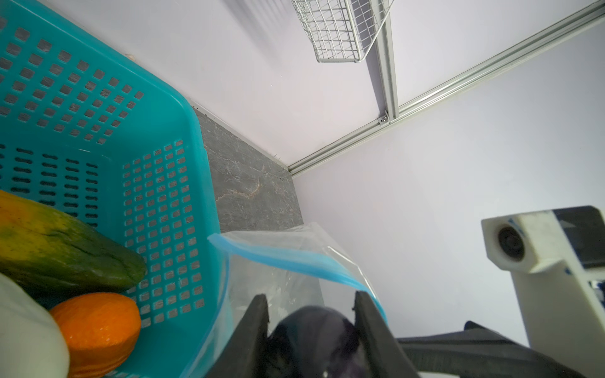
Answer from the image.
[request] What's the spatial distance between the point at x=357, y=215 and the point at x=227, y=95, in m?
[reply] roughly 0.498 m
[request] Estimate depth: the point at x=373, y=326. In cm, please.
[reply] It's about 7.2 cm away.
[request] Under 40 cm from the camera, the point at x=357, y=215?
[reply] No.
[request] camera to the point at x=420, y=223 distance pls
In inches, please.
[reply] That's 24.7 in.
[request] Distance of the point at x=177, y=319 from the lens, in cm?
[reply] Somewhere near 18.7 cm.
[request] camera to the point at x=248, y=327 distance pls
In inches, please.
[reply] The camera is 2.8 in from the point at x=248, y=327.
